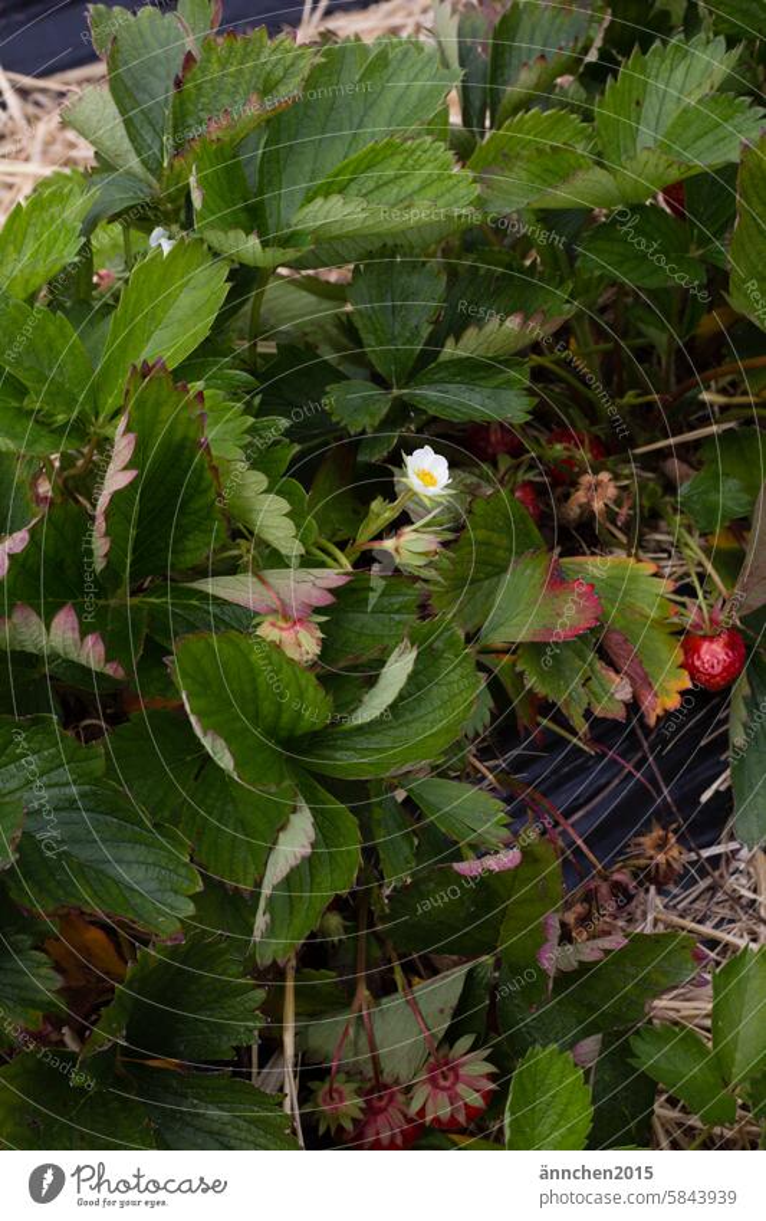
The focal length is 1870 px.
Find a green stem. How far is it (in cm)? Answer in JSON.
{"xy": [256, 312], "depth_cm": 66.2}
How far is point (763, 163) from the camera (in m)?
0.63
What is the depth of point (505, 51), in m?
0.72
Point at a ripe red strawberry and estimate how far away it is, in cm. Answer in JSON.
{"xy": [453, 1086], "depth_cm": 62.8}
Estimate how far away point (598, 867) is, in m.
0.70
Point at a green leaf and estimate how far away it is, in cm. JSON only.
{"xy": [157, 485], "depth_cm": 57.7}
